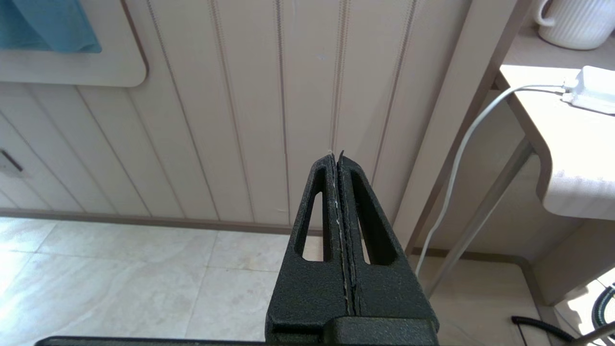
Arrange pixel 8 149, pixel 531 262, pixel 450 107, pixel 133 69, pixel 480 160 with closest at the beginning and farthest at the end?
pixel 450 107 < pixel 133 69 < pixel 480 160 < pixel 8 149 < pixel 531 262

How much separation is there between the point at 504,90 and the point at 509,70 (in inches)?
1.50

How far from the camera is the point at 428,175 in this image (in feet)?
2.11

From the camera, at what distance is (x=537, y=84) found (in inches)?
15.37

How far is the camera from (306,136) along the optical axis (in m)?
0.76

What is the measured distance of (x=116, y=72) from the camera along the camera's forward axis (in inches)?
25.26

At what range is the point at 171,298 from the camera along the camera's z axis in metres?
0.88

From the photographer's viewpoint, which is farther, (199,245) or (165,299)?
(199,245)

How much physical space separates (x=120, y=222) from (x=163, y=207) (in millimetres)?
186

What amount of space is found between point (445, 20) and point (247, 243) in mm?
803

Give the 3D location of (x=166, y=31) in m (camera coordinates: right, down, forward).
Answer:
(-0.274, -0.280, 0.592)

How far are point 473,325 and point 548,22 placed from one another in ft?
2.50

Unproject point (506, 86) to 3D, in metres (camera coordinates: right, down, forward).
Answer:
(0.253, -0.118, 0.403)

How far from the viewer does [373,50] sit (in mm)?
598

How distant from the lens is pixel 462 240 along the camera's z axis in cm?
50.7

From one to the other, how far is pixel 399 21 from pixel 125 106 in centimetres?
62.0

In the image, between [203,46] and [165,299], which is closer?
[203,46]

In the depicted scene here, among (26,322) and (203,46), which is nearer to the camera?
(203,46)

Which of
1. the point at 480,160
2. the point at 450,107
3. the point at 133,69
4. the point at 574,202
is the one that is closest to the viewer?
the point at 574,202

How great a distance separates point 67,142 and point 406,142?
0.86 metres

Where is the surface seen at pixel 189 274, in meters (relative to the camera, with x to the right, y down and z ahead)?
(-0.362, 0.287, 0.932)

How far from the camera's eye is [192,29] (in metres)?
0.59

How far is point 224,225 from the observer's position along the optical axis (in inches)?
40.47
